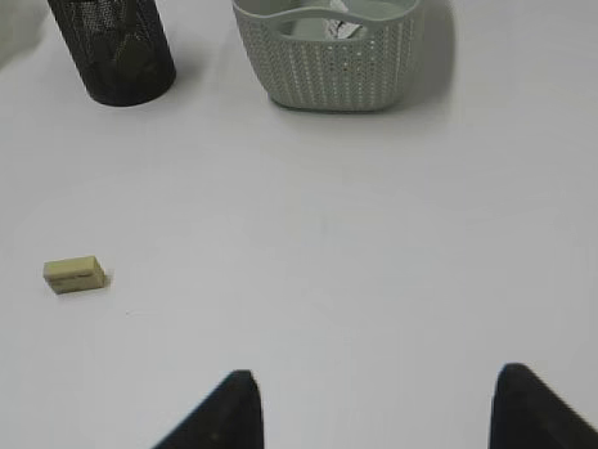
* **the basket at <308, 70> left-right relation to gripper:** left
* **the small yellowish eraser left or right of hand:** left
